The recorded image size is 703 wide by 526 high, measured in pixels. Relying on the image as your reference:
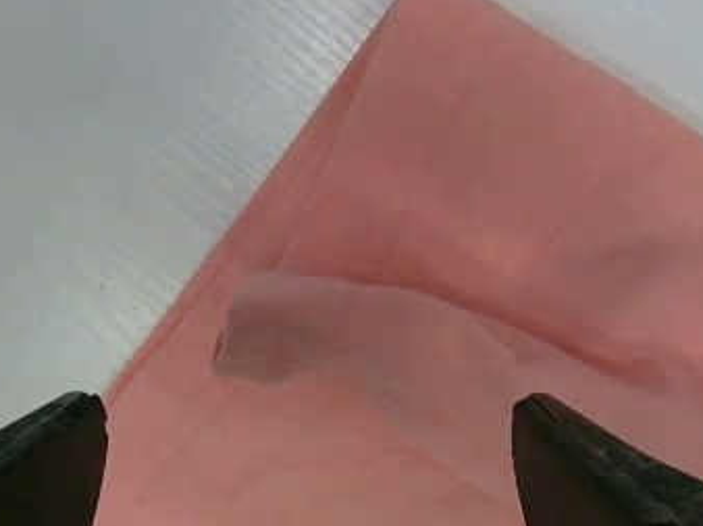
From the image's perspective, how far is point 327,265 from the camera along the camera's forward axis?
0.700 feet

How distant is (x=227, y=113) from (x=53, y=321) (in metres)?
0.077

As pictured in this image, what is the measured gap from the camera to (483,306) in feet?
0.689

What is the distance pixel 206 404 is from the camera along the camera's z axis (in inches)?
8.81

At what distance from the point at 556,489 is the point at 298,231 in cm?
10.9

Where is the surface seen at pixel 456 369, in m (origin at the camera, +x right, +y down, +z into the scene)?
(0.027, 0.028, 0.212)

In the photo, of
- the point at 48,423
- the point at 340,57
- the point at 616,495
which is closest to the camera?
the point at 616,495

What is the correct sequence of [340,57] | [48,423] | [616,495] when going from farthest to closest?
[340,57]
[48,423]
[616,495]

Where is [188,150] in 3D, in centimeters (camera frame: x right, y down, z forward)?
(-4.3, -2.9, 21.5)

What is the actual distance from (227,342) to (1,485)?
4.56 inches

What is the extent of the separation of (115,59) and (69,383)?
9.0cm

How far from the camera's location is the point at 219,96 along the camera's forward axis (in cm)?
21.3

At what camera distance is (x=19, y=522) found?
111 mm

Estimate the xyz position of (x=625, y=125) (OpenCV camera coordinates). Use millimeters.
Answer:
(67, -33, 202)

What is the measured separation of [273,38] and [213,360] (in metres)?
0.086

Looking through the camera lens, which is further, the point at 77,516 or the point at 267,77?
the point at 267,77

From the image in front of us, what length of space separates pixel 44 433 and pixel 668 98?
161mm

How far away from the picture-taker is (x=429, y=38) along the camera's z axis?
20.4cm

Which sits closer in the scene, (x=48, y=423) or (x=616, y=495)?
(x=616, y=495)

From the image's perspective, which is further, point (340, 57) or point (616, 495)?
point (340, 57)

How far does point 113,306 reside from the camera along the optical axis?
0.223 meters

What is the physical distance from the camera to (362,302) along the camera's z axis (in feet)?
0.700

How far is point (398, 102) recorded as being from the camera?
20.7cm
